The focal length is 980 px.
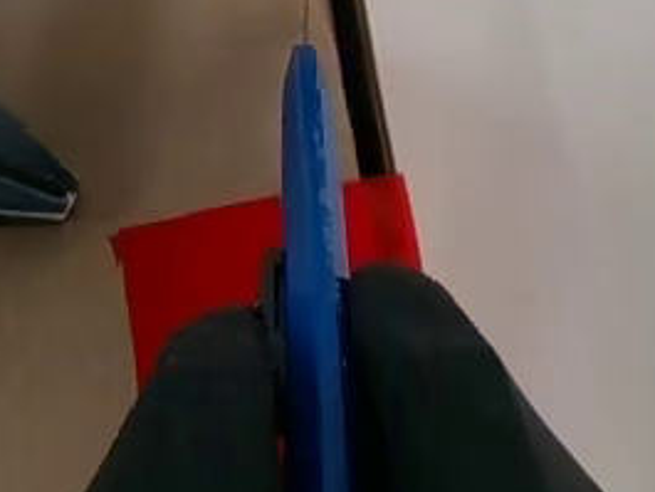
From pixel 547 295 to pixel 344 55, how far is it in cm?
7.4

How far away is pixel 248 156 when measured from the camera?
15.2 cm

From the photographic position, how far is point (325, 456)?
0.07 m

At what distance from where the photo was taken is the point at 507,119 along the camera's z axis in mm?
222

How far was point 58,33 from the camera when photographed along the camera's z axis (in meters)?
0.16

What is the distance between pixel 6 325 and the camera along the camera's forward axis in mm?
150

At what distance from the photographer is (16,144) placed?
146 mm

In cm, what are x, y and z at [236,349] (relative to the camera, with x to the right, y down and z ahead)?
(-0.7, 0.8, 7.8)

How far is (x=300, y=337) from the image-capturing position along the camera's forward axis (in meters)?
0.08

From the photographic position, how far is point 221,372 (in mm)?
75

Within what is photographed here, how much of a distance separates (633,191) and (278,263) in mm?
141

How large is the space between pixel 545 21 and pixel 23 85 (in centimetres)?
12.5

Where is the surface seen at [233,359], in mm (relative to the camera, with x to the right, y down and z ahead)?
(-8, 9, 76)

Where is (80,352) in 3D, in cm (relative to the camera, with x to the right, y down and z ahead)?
(-3.8, 1.6, 14.7)

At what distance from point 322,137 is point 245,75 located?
5.2cm

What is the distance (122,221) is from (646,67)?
13.1 cm

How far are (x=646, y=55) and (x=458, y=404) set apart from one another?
17.5 centimetres

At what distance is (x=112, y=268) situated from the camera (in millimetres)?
149
